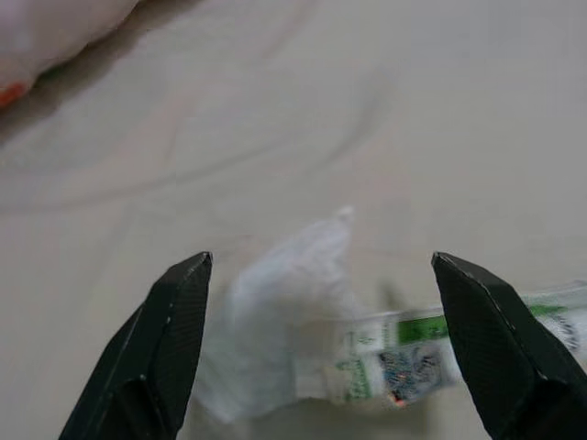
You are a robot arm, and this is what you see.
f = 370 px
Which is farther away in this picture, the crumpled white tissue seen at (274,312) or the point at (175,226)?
point at (175,226)
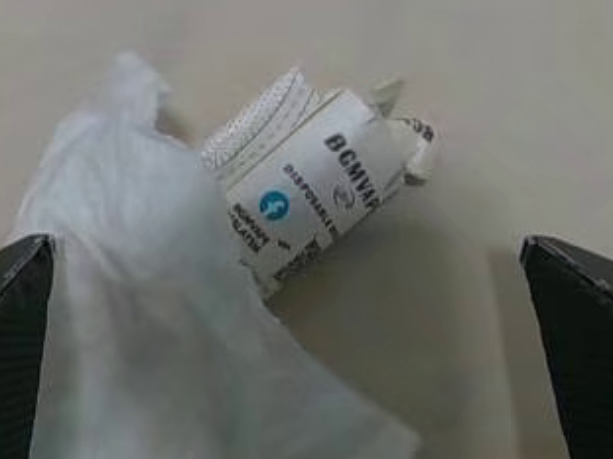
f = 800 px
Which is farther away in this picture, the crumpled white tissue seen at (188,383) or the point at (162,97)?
point at (162,97)
